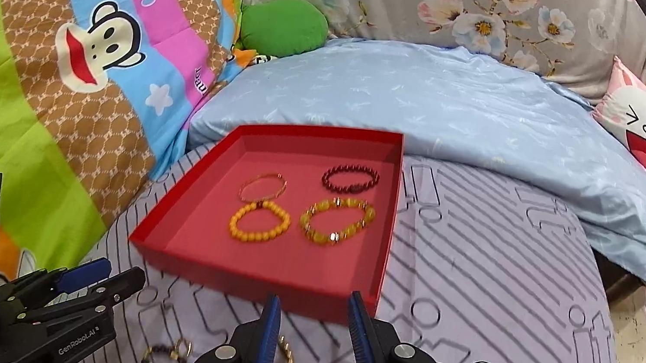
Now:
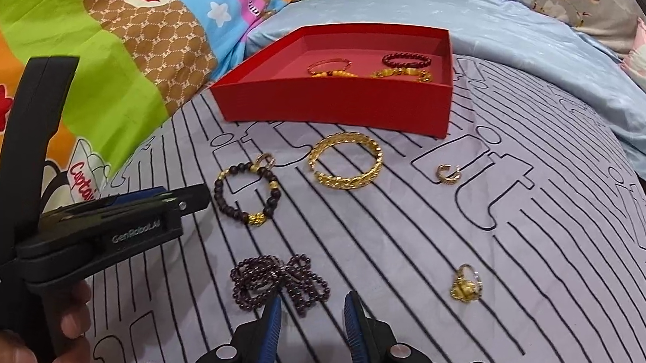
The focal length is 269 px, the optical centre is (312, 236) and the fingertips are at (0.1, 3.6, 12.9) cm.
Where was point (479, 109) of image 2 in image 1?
[423, 265]
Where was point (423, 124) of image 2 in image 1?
[343, 320]
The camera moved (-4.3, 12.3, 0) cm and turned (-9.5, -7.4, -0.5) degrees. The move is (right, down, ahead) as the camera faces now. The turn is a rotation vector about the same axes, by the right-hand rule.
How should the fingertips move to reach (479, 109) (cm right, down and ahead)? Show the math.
Match in image 1: (423, 265)
Lens distortion: too large to triangulate
Estimated depth ≈ 21.8 cm
Right of the camera ≈ 17.5 cm
Down from the camera ≈ -13.3 cm
Offset = (right, down, depth) - fingertips = (17.5, -13.3, 21.8) - (0.1, 3.6, 12.9) = (17.4, -16.9, 8.9) cm
Between the fingers? no
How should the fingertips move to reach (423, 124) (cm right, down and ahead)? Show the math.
Match in image 1: (343, 320)
Lens distortion: too large to triangulate
Estimated depth ≈ 19.6 cm
Right of the camera ≈ 9.2 cm
Down from the camera ≈ -9.3 cm
Offset = (right, down, depth) - fingertips = (9.2, -9.3, 19.6) - (0.1, 3.6, 12.9) = (9.1, -12.9, 6.7) cm
Between the fingers? no
